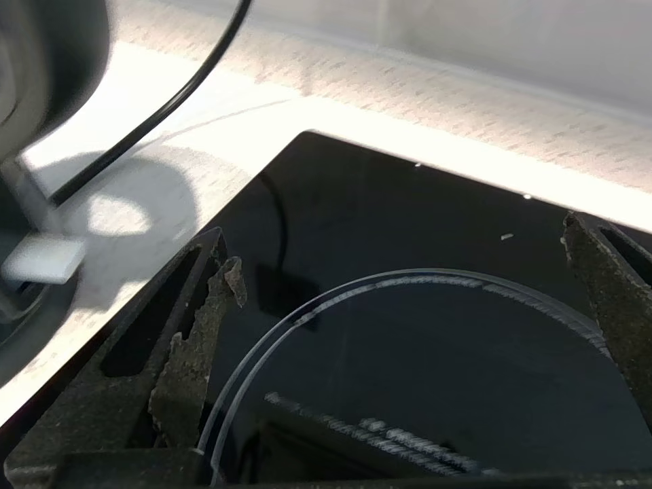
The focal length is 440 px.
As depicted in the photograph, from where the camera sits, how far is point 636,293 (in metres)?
0.083

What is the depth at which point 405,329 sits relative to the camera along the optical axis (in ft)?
0.661

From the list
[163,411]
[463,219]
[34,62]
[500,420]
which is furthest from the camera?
[463,219]

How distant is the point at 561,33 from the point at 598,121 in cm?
6.8

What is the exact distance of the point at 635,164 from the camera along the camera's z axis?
0.276 metres

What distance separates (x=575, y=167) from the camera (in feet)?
0.916

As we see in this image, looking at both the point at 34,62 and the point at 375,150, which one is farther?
the point at 375,150

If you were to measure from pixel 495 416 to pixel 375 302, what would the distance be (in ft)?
0.243

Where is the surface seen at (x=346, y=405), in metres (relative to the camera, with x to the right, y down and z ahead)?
(0.009, 0.065, 0.176)

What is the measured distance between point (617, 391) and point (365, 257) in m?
0.132

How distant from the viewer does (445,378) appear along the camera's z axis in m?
0.183

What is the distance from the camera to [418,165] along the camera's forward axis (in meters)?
0.290

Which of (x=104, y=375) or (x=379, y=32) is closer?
(x=104, y=375)

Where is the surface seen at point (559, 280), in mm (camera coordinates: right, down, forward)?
(123, 19, 218)

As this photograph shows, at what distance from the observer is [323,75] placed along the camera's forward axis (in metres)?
0.350

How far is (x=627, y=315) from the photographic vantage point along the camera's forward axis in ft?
0.283

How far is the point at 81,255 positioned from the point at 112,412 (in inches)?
5.10

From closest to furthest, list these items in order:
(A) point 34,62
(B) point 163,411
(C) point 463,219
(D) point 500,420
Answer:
(B) point 163,411
(A) point 34,62
(D) point 500,420
(C) point 463,219

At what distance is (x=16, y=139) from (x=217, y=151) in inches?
7.35

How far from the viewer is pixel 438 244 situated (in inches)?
9.45

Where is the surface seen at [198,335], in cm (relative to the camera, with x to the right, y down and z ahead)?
(-2.6, 1.9, 9.3)

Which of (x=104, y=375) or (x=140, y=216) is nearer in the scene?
(x=104, y=375)

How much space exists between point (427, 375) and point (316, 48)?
0.909ft
